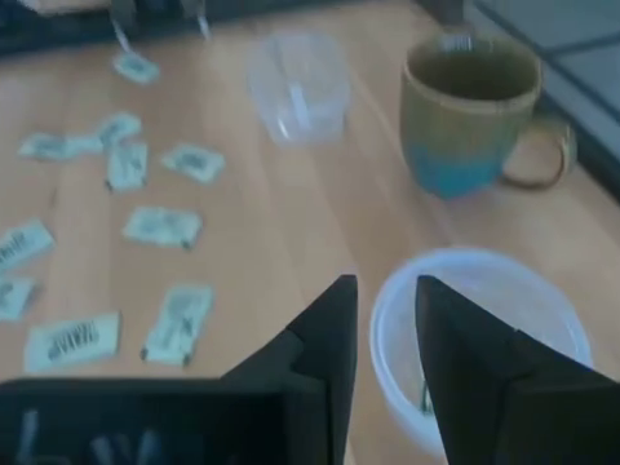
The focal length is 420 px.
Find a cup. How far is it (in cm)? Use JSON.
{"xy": [472, 72], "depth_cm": 34.4}
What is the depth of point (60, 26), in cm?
54.0
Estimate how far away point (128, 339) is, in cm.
29.8
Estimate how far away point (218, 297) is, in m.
0.318
